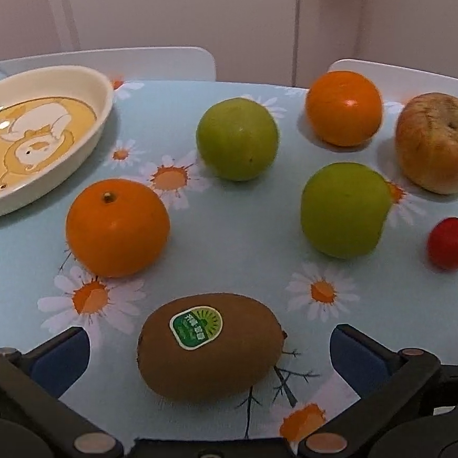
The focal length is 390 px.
Judging by the image, how wide do you think the brown kiwi is? Round it.
Answer:
5 cm
Give the true size of the brown kiwi along its longest axis. Round it.
Answer:
7 cm
hey which is further back, the brown kiwi or the small red tomato at (451, 243)
Answer:
the small red tomato
